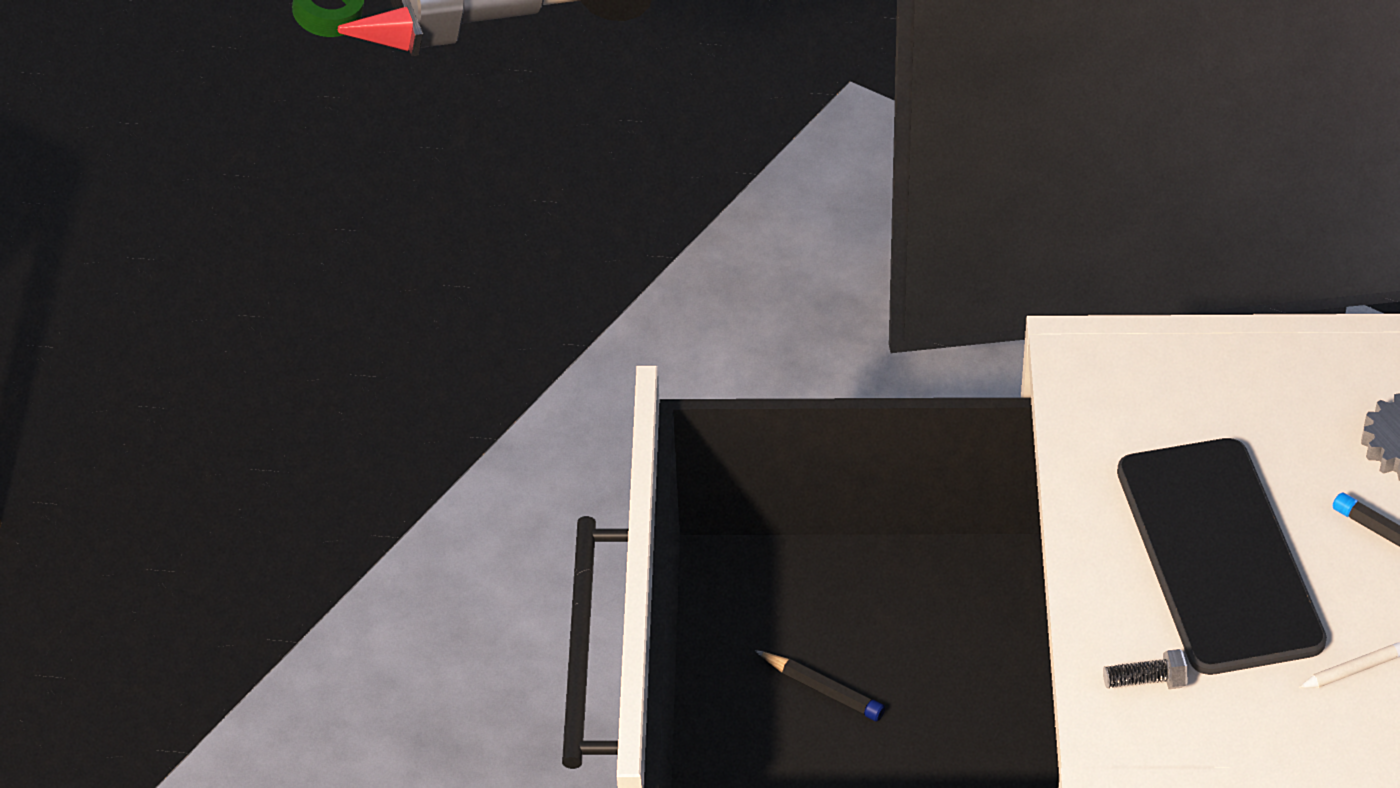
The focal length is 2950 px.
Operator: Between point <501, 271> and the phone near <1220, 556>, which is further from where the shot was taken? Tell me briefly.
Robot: Farther: point <501, 271>
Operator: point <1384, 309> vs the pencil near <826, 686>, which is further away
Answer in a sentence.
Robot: Point <1384, 309> is deeper.
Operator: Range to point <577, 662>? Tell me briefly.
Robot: Roughly 1.62 m.
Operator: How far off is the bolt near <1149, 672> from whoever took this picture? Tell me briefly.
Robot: Close to 1.49 m.
